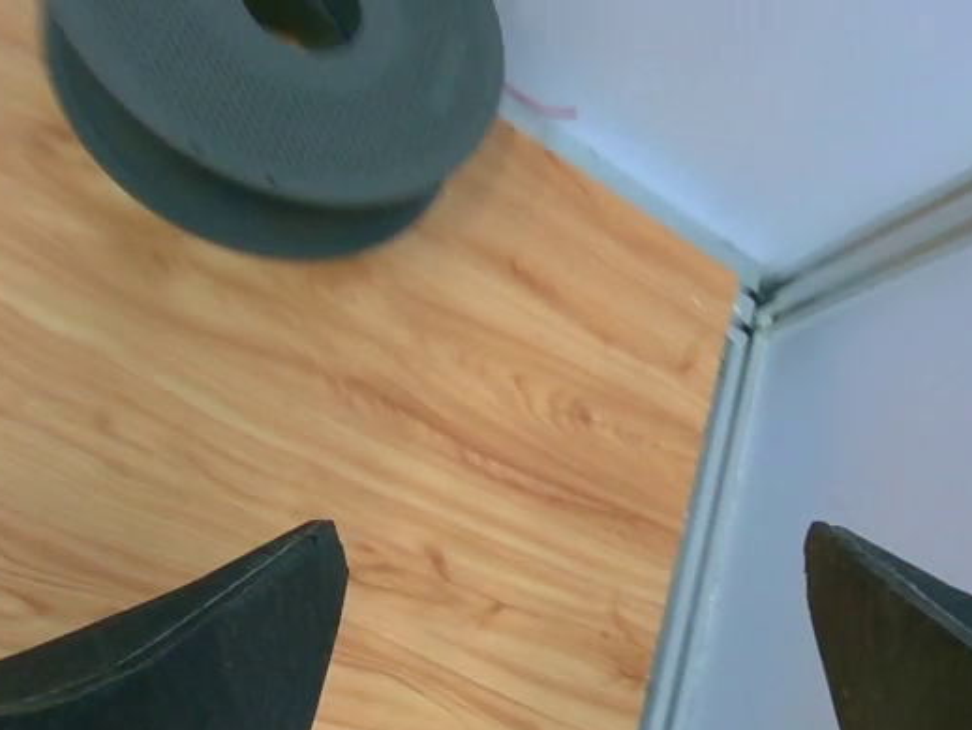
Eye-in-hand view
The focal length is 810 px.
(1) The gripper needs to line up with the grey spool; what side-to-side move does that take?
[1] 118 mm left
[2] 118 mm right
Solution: 1
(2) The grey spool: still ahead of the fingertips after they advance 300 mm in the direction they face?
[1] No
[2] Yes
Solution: 1
